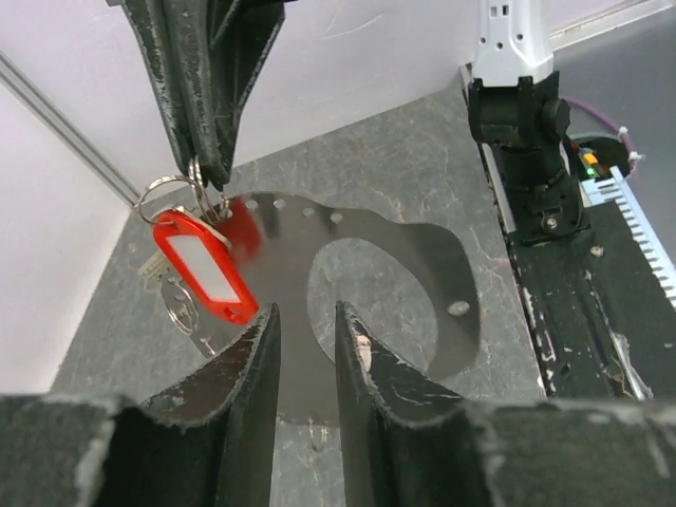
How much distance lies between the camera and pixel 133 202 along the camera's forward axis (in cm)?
99.0

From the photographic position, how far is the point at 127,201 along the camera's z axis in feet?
3.235

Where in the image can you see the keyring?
(207, 268)

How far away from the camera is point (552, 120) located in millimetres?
446

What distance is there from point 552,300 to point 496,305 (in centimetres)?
5.2

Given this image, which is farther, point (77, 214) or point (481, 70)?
point (77, 214)

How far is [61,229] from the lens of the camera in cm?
82.3

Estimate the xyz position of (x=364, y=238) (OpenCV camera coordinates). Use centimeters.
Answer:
(3.5, -2.0, 61.9)

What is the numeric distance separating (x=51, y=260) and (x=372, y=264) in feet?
1.945

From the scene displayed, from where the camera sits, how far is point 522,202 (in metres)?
0.532

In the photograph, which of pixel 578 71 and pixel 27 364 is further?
pixel 27 364

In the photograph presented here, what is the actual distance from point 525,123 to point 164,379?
0.534 metres

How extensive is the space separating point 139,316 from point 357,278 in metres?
0.376

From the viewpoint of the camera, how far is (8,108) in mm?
779

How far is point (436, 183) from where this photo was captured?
0.627 meters

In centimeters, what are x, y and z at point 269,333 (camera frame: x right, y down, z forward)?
(-1.8, 2.1, 11.8)

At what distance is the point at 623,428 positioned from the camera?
0.110 feet

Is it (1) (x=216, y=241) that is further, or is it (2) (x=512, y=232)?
(2) (x=512, y=232)
